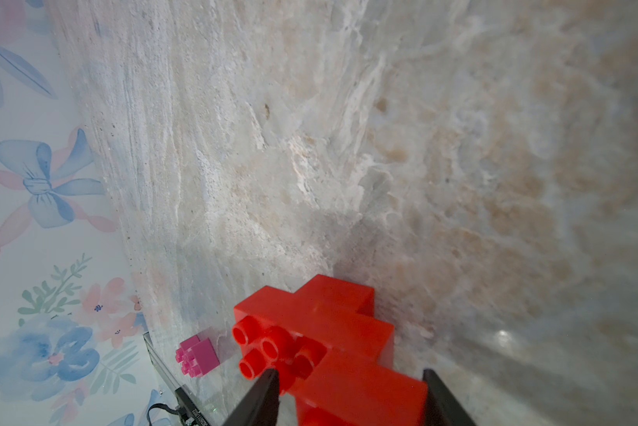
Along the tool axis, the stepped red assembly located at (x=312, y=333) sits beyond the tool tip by 0.6 cm.
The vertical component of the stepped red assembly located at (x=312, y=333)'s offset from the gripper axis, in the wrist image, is 1.6 cm up.
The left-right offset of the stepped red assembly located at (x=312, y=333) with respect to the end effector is 1.6 cm to the left.
